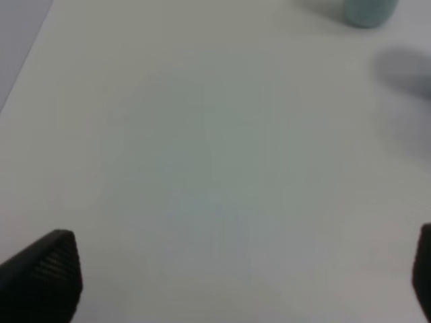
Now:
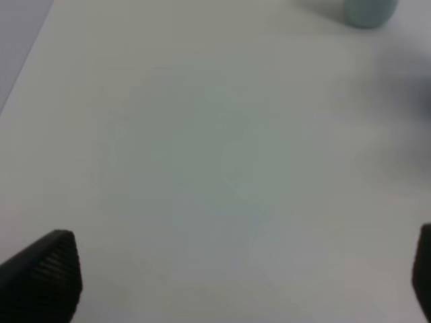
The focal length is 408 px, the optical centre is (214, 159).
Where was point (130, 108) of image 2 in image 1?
[130, 108]
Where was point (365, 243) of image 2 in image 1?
[366, 243]
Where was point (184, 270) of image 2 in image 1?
[184, 270]
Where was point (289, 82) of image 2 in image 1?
[289, 82]
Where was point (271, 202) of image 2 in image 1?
[272, 202]
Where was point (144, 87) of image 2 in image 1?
[144, 86]
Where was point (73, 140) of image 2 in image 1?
[72, 139]
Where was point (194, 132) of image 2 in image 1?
[194, 132]
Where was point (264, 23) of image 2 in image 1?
[264, 23]
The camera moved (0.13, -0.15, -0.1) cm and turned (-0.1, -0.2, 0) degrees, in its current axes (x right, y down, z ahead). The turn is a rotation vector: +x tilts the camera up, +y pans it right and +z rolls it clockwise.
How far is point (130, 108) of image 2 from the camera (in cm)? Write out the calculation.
Match in image 1: (130, 108)
Lens distortion: small
Without the rotation = (130, 108) rotated by (0.1, 0.2, 0) degrees = (131, 107)
Shift in x = 131 - 130 = 1 px, too small to triangulate
Estimated depth ≈ 45.2 cm
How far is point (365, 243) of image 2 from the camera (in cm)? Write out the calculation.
Match in image 1: (366, 243)
Lens distortion: small
Without the rotation = (366, 243) rotated by (0.1, 0.2, 0) degrees = (368, 242)
Shift in x = 368 - 365 = 3 px, too small to triangulate
Estimated depth ≈ 33.6 cm
